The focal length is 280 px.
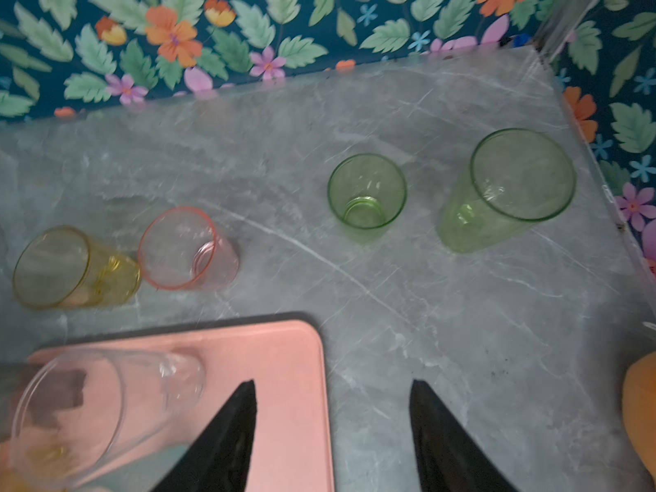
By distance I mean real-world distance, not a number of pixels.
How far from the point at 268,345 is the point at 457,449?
0.30m

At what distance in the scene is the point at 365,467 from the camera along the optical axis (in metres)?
0.30

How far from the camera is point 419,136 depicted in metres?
0.41

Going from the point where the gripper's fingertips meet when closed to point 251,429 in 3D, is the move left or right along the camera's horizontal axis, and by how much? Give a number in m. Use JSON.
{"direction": "left", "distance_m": 0.025}

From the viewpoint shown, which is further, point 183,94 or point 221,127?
point 183,94

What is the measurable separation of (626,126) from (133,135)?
73.9 centimetres

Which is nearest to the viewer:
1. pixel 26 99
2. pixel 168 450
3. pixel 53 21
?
pixel 168 450

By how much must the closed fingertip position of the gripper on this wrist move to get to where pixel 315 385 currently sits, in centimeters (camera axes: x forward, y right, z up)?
(22.6, -1.4, -10.2)

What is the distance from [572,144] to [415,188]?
0.23 m

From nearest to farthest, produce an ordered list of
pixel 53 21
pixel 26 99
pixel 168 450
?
pixel 168 450 → pixel 53 21 → pixel 26 99

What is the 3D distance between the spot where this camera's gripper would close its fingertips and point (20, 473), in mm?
250

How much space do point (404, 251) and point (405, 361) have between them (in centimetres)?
12.4

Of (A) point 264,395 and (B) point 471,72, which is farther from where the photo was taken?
(B) point 471,72

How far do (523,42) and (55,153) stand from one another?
0.79 m

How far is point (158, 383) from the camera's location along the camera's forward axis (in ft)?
0.82

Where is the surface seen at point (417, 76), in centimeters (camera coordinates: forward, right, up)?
(43.5, 14.3, 25.7)

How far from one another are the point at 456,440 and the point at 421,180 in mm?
358

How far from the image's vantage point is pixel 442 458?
70 millimetres

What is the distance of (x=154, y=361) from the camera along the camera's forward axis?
0.26 metres

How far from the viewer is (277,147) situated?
420 mm

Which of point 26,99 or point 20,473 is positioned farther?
point 26,99

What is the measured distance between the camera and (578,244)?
34.5 centimetres

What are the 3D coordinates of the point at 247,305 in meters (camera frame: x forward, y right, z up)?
(0.359, -0.103, -0.071)

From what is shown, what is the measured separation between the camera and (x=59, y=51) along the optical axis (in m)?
0.40

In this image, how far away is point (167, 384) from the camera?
0.27 metres

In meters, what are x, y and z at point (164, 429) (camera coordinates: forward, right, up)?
(0.324, -0.188, -0.196)

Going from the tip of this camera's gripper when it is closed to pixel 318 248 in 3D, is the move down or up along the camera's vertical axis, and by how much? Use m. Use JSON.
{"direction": "up", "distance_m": 0.045}
